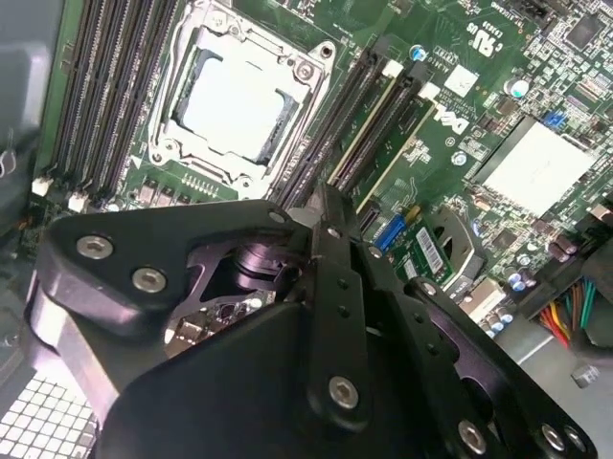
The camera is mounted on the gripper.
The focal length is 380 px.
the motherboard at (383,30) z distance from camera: 18.0 cm
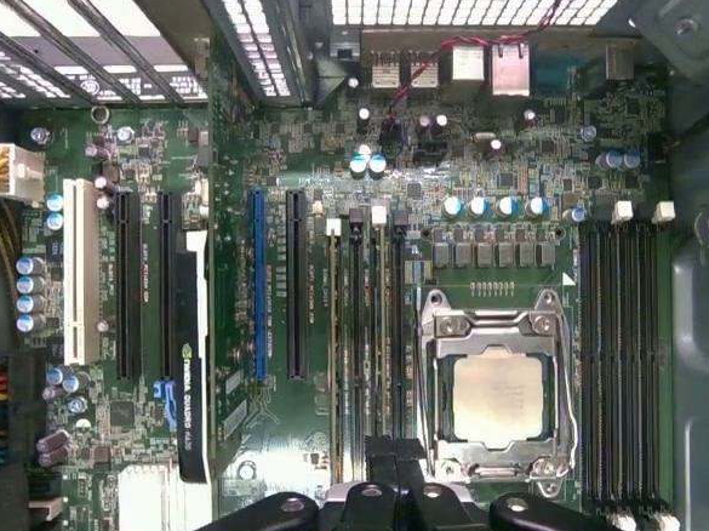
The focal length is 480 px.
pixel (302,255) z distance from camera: 23.3 cm
